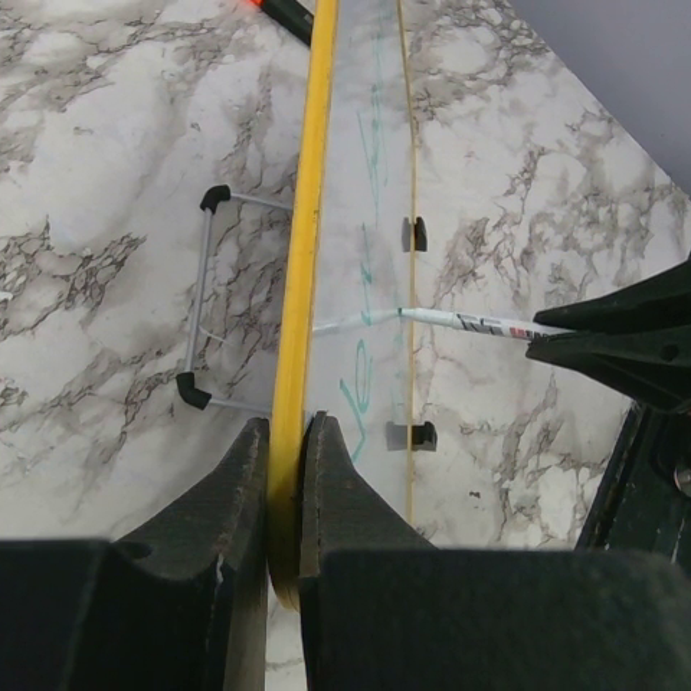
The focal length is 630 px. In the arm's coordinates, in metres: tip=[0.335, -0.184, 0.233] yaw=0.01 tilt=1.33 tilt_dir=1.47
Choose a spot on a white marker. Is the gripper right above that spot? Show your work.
White marker: at (465, 323)
Going straight down, the gripper lands at: (136, 546)
Error right in the image ≈ 0.149 m
Error up in the image ≈ 0.115 m
Image right, in the arm's axes = (cos(yaw), sin(yaw)) = (cos(0.01), sin(0.01)) = (1.000, 0.010)
Image up, in the arm's axes = (-sin(yaw), cos(yaw)) = (-0.010, 1.000)
Move = error right * image right + error up * image up = 0.149 * (1.000, 0.010) + 0.115 * (-0.010, 1.000) = (0.148, 0.116) m
New position = tip + move = (0.335, -0.184) + (0.148, 0.116) = (0.483, -0.068) m
Distance to move = sqrt(0.148^2 + 0.116^2) = 0.188 m
Lined up (within 0.02 m)? 0.188 >= 0.02, so no
